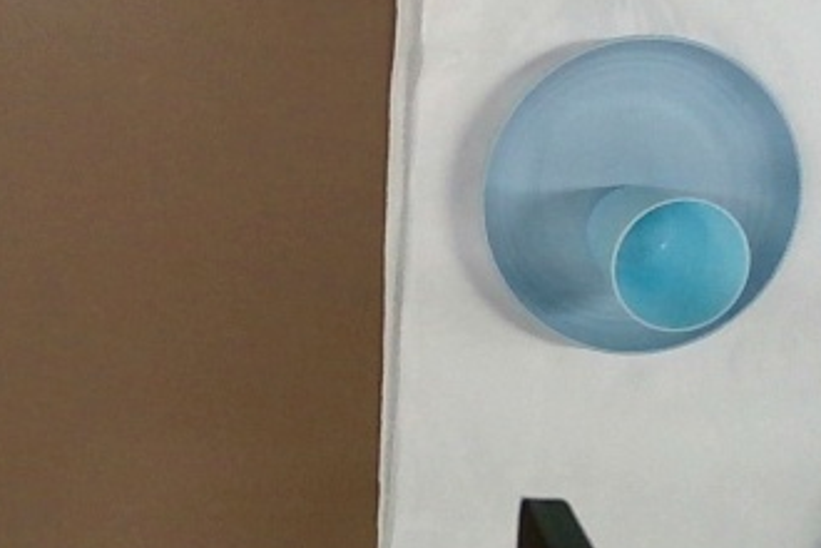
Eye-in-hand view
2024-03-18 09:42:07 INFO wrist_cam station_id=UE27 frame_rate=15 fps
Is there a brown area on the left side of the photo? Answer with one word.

Yes

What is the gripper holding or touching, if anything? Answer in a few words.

Nothing that can be seen

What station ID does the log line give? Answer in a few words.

UE27

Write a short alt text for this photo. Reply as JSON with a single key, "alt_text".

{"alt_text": "A light blue cup on a round blue plate, on a white cloth beside a brown surface"}

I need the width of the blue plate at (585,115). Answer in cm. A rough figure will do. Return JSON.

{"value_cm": 19}

